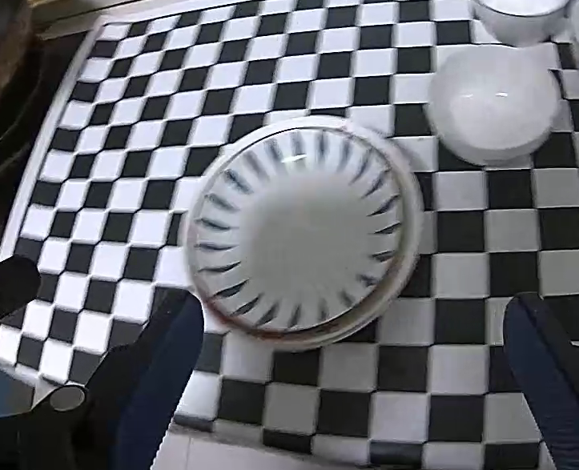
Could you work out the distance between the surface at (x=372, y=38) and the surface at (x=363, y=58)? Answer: 3.0cm
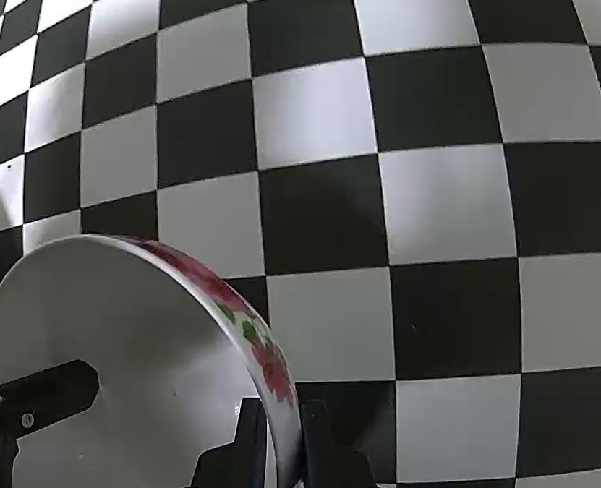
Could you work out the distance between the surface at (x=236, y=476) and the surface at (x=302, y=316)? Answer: 8.0cm
